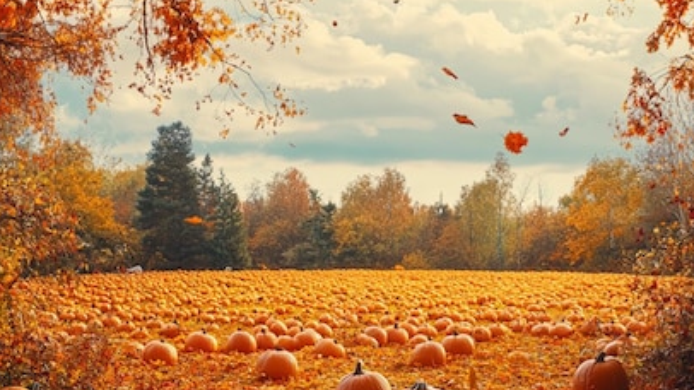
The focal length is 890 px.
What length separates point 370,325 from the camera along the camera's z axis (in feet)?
46.2

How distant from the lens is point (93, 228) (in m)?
27.2

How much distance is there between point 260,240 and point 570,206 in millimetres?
12498

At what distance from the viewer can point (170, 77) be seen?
1026 centimetres

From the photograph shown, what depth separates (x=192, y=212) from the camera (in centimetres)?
3329

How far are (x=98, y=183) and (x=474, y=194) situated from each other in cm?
1709

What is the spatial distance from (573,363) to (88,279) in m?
13.1

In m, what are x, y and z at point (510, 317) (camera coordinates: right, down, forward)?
(2.76, 2.07, 14.89)

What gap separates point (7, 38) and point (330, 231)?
22425 mm

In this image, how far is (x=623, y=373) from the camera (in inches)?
284

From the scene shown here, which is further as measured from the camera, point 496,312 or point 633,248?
point 633,248

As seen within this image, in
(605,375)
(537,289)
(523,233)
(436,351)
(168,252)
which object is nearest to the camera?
(605,375)

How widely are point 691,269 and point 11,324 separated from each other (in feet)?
18.9

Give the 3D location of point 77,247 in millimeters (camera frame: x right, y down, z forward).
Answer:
(-2449, 477, 8170)

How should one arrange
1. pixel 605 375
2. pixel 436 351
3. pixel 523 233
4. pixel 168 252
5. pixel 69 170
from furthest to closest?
pixel 523 233 > pixel 168 252 > pixel 69 170 > pixel 436 351 > pixel 605 375

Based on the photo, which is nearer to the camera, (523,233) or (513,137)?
(513,137)

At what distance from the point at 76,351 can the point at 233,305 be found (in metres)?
9.19

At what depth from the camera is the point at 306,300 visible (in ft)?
58.3

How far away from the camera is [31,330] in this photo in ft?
25.2

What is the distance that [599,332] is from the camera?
12150mm

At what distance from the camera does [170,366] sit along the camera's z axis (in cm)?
1039

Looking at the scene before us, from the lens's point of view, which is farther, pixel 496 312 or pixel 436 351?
pixel 496 312

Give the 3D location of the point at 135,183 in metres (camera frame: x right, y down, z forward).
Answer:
(-9.67, -0.50, 41.14)
